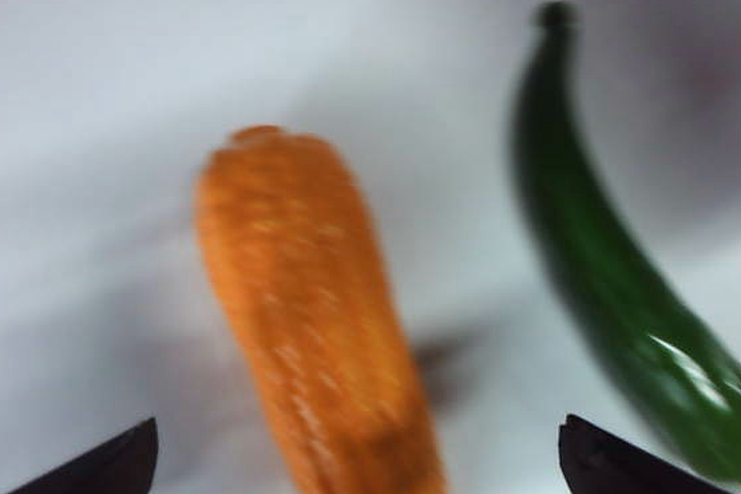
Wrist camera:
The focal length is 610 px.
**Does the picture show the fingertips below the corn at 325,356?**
Yes

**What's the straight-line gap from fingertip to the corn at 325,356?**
Approximately 0.022 m

